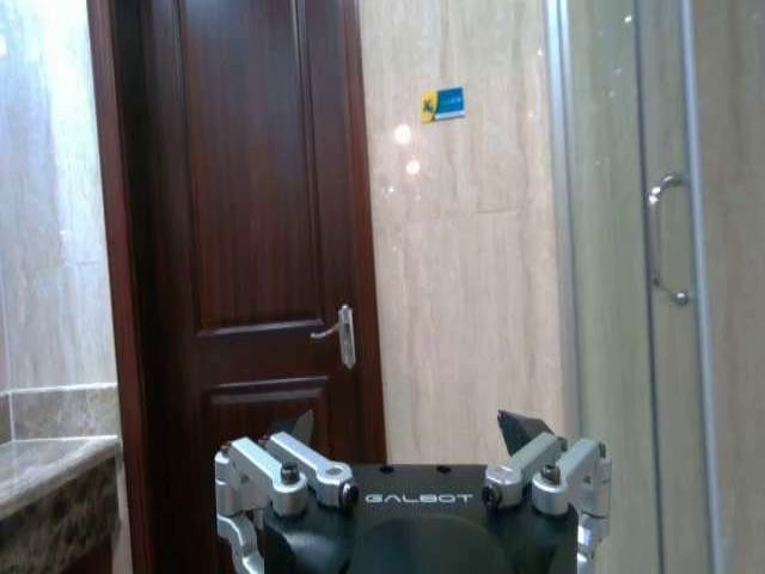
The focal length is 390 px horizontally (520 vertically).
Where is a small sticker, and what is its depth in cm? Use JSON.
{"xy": [442, 104], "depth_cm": 112.8}
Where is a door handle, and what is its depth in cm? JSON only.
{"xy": [343, 325], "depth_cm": 126.6}
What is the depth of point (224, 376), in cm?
132.1
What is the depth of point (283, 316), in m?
1.298
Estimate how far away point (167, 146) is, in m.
1.316
